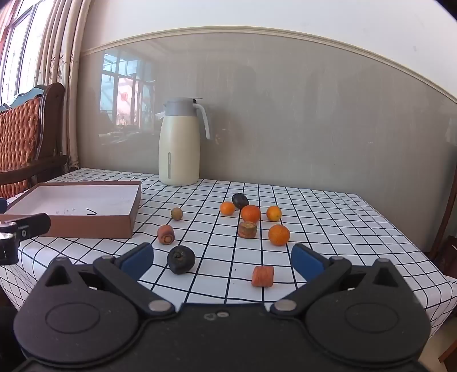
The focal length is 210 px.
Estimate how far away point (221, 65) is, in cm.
64.6
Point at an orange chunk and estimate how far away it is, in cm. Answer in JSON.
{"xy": [263, 275], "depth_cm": 26.2}
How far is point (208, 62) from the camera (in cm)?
64.7
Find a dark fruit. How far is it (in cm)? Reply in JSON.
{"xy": [180, 260], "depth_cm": 28.5}
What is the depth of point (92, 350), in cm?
3.3
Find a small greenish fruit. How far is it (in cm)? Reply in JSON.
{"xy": [176, 213], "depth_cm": 43.4}
